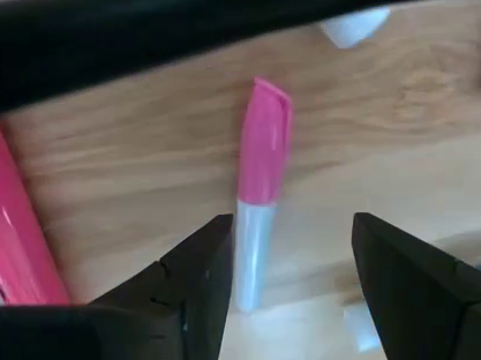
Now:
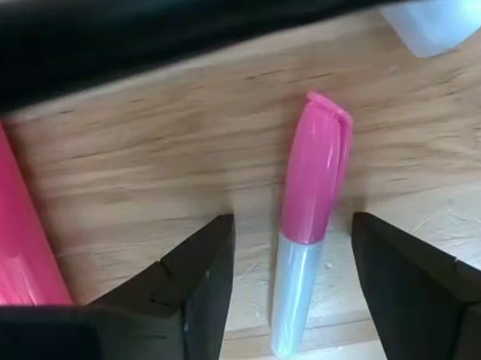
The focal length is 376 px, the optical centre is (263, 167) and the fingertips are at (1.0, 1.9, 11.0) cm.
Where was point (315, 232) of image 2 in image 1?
[267, 195]
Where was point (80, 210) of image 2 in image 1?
[63, 186]
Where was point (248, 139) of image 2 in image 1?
[206, 118]
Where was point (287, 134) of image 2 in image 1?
[239, 113]
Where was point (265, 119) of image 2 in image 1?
[220, 101]
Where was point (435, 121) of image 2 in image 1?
[360, 101]
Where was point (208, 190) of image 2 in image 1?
[173, 165]
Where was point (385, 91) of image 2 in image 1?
[317, 77]
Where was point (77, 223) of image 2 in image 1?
[61, 198]
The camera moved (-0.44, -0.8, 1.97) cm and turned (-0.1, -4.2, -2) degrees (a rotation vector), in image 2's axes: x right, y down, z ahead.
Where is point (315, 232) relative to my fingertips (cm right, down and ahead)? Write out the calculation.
In image 1: (267, 195)
Lens distortion: small
With the camera's turn undone = (267, 195) rotated by (0.1, 4.2, 2) degrees = (294, 195)
Shift in y = 195 - 232 = -37 px
Pixels from centre = 195 - 167 = 28 px
Depth = (focal length · move down - pixels from centre · move ahead) / shift = (376 · (-0.8) - 28 · 1.97) / (-37) = (-300.8 - 55.16) / (-37) = -355.96 / (-37) = 9.6 cm
Right of the camera = (x - centre x) · depth / focal length = (315 - 263) · 9.6 / 376 = 1.3 cm
Down from the camera = (y - centre y) · depth / focal length = (232 - 167) · 9.6 / 376 = 1.7 cm
Offset = (right, down, depth) - fingertips = (1.3, 1.7, 9.6) - (1.0, 1.9, 11.0) = (0.3, -0.2, -1.4) cm
Between the fingers? yes
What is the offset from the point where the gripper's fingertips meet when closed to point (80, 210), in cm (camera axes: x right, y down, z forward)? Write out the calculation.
In image 1: (63, 186)
Lens distortion: small
With the camera's turn undone = (63, 186) rotated by (0.1, 4.2, 2) degrees = (97, 178)
Shift in y = 178 - 210 = -32 px
Pixels from centre = 178 - 167 = 11 px
Depth = (focal length · move down - pixels from centre · move ahead) / shift = (376 · (-0.8) - 11 · 1.97) / (-32) = (-300.8 - 21.67) / (-32) = -322.47 / (-32) = 10.1 cm
Right of the camera = (x - centre x) · depth / focal length = (80 - 263) · 10.1 / 376 = -4.9 cm
Down from the camera = (y - centre y) · depth / focal length = (210 - 167) · 10.1 / 376 = 1.2 cm
Offset = (right, down, depth) - fingertips = (-4.9, 1.2, 10.1) - (1.0, 1.9, 11.0) = (-5.9, -0.7, -0.9) cm
Between the fingers? no
